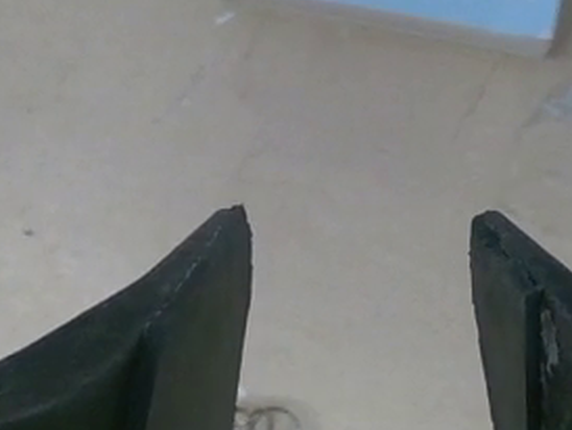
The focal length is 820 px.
Of the two, the spot at 174,412 and the spot at 441,309, which one is farther back? Reply in plain English.
That would be the spot at 441,309.
Of the two, the spot at 280,1 and the spot at 86,387, which one is farther back? Reply in plain English.
That would be the spot at 280,1.
For the log: distance between the spot at 280,1 and the spot at 360,24? Reply in plain English.
My estimate is 32 mm.
So how far away from us is the spot at 568,176 in this picture? Reply in plain English.
I'd estimate 297 mm.
